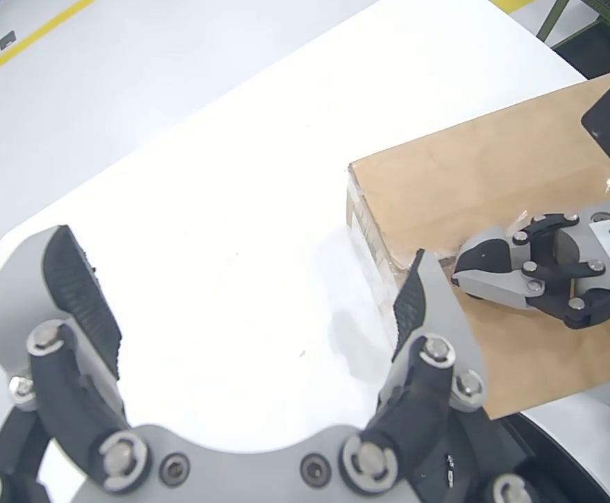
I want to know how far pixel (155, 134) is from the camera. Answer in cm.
128.1 cm
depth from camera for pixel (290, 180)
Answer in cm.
52.0 cm
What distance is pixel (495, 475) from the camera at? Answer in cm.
7.5 cm
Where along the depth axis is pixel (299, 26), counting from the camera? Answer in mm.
1356 mm
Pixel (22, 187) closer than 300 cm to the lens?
yes
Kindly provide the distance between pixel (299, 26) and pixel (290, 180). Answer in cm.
118.9 cm
